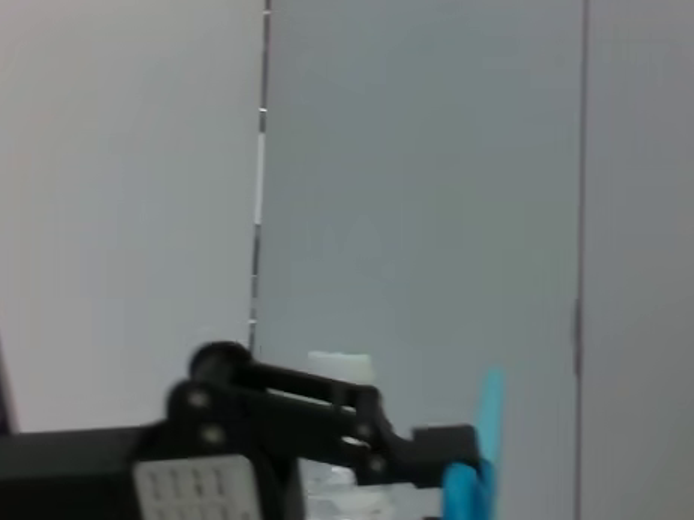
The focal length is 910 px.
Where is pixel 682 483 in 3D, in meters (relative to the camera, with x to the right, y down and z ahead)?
(0.200, 0.133, 0.542)

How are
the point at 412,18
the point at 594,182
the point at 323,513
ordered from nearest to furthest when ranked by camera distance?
the point at 323,513 < the point at 594,182 < the point at 412,18

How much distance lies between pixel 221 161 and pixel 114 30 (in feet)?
0.502

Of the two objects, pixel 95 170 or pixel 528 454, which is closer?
pixel 528 454

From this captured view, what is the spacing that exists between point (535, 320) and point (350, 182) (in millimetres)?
238

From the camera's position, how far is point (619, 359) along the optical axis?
0.579 metres

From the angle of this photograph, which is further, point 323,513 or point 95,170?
point 95,170

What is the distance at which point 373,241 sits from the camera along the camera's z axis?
772 millimetres

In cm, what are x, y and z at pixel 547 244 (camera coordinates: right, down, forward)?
(14.0, -1.1, 62.8)

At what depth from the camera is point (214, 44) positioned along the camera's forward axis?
0.879m

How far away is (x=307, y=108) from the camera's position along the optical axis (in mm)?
857

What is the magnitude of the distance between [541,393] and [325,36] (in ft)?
1.310

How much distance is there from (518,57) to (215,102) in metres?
0.338

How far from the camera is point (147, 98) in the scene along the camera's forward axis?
839 millimetres

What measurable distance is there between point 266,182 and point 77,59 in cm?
20.9

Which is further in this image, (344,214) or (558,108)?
(344,214)

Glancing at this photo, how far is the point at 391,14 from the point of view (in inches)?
30.35

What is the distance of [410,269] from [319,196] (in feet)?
0.470

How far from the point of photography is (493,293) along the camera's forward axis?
0.664 metres

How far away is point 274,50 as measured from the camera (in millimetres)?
904

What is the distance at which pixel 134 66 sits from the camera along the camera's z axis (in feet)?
2.724

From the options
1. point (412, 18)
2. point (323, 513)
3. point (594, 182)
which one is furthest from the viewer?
point (412, 18)

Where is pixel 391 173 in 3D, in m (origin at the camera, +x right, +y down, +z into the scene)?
(0.037, -0.073, 0.759)
